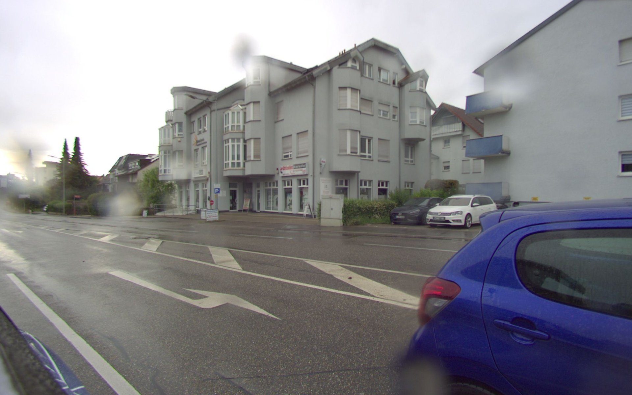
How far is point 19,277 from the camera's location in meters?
6.76

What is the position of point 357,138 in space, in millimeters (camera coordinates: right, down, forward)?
(3235, -3917, 22743)

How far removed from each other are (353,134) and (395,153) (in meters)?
6.07

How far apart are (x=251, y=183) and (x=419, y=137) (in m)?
15.0

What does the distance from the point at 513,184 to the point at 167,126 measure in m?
31.7

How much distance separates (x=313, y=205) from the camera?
2196 centimetres

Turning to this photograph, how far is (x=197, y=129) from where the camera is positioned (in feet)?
103

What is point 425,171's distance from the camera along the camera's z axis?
29.6 m

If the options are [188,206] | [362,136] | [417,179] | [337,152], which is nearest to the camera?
[337,152]

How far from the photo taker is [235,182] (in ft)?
97.3

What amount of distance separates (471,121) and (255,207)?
27514 millimetres

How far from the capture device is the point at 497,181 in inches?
789

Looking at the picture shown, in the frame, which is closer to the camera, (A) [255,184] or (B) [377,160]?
(B) [377,160]

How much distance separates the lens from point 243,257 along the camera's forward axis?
29.8 metres

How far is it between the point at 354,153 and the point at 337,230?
9.25 m

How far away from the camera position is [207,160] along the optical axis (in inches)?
1151

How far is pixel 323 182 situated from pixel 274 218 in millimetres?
4432

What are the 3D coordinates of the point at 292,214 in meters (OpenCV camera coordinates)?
(-1.38, 1.30, 24.21)

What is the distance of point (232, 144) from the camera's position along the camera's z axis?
27277 mm

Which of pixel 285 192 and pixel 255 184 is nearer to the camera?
pixel 285 192

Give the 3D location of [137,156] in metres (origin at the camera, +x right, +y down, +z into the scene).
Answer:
(-38.55, -8.65, 72.87)

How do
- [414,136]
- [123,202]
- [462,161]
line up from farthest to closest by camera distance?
1. [123,202]
2. [462,161]
3. [414,136]
